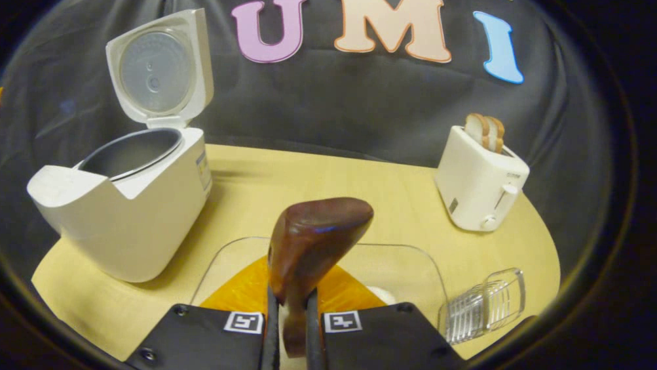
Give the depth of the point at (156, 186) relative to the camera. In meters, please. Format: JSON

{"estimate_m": 0.182}

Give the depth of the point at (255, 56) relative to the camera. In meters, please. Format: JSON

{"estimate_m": 0.534}

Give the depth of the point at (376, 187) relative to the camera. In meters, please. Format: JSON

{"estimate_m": 0.479}

